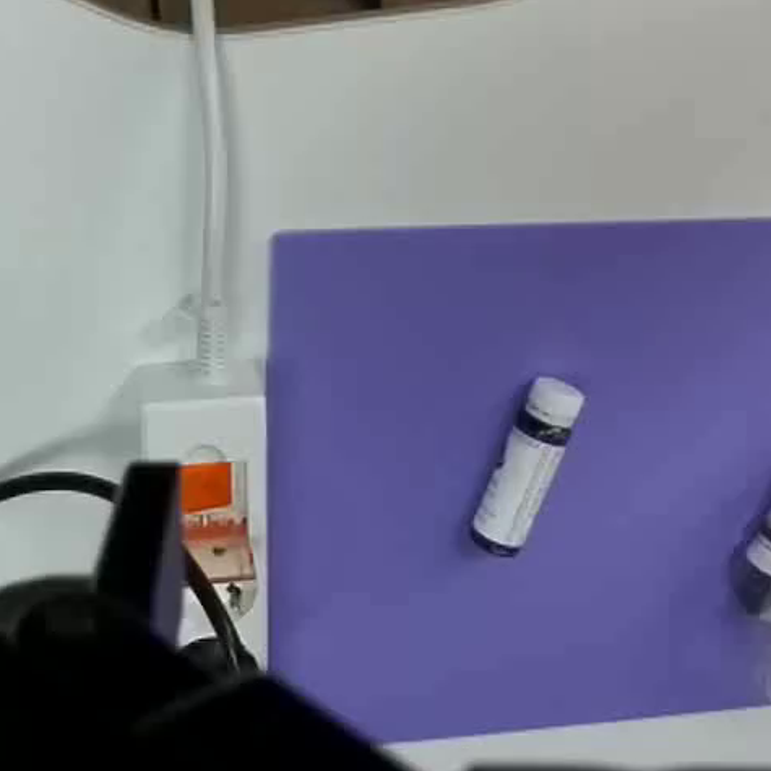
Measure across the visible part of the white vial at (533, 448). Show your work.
Physical size ~ 8.3 cm
Endpoints: (491, 551), (562, 380)
Size in the image = sqrt((562 - 491)**2 + (551 - 380)**2) = 185 px
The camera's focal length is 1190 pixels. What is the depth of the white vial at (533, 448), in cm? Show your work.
Depth = focal length * physical size / size in the image = 1190 * 8.3 / 185 = 53.4 cm
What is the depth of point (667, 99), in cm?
47.6
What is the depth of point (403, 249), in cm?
48.3
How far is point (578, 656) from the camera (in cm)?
57.9
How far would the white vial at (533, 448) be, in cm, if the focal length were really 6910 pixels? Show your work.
Depth = focal length * physical size / size in the image = 6910 * 8.3 / 185 = 310.0 cm
